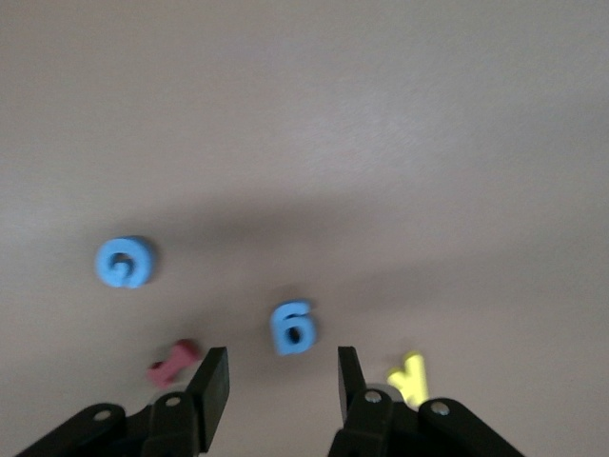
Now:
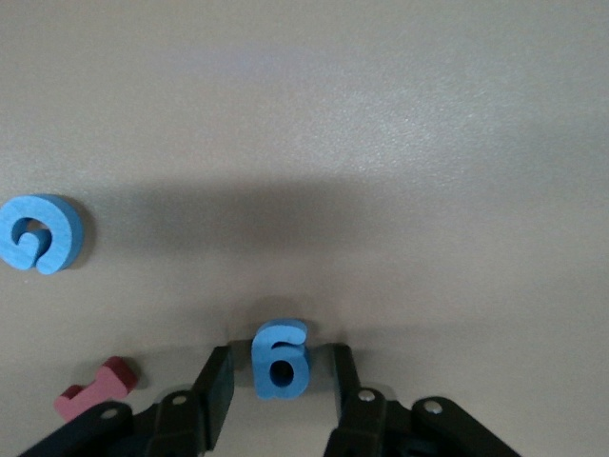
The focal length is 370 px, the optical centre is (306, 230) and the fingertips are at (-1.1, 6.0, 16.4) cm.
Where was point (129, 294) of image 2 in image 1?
[188, 295]
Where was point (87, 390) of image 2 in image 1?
[164, 364]
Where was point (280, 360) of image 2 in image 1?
[292, 327]
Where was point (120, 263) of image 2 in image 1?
[180, 275]
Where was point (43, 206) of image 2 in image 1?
[126, 244]
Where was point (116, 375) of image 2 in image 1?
[184, 351]
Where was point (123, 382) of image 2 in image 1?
[189, 356]
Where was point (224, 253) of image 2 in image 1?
[249, 259]
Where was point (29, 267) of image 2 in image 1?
[121, 284]
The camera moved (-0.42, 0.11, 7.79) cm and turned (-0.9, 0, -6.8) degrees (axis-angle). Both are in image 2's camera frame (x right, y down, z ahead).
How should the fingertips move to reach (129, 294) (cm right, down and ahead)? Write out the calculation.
In image 1: (188, 295)
Lens distortion: small
With the camera's turn undone = (188, 295) rotated by (0.9, 0, 6.8) degrees = (182, 275)
Disparity in x = 182 - 129 = 53 px
Pixels from centre = 182 - 306 = -124 px
Depth = (focal length * move right - pixels from centre * move ahead) / disparity = (370 * (-0.42) - (-124) * 7.79) / 53 = (-155.4 - (-965.96)) / 53 = 810.56 / 53 = 15.3 cm
Right of the camera = (x - centre x) * depth / focal length = (129 - 306) * 15.3 / 370 = -7.3 cm
Down from the camera = (y - centre y) * depth / focal length = (294 - 230) * 15.3 / 370 = 2.6 cm
Offset = (right, down, depth) - fingertips = (-7.3, 2.6, 15.3) - (-1.1, 6.0, 16.4) = (-6.2, -3.4, -1.1) cm
If I closed now, would that point be between the fingertips? no
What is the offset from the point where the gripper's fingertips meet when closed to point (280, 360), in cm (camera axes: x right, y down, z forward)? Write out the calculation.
In image 1: (292, 327)
Lens distortion: small
With the camera's turn undone = (292, 327) rotated by (0.9, 0, 6.8) degrees = (281, 319)
Disparity in y = 319 - 360 = -41 px
Pixels from centre = 319 - 230 = 89 px
Depth = (focal length * move down - pixels from centre * move ahead) / disparity = (370 * 0.11 - 89 * 7.79) / (-41) = (40.7 - 693.31) / (-41) = -652.61 / (-41) = 15.9 cm
Right of the camera = (x - centre x) * depth / focal length = (280 - 306) * 15.9 / 370 = -1.1 cm
Down from the camera = (y - centre y) * depth / focal length = (360 - 230) * 15.9 / 370 = 5.6 cm
Offset = (right, down, depth) - fingertips = (-1.1, 5.6, 15.9) - (-1.1, 6.0, 16.4) = (0.0, -0.4, -0.5) cm
If I closed now, would that point be between the fingertips? yes
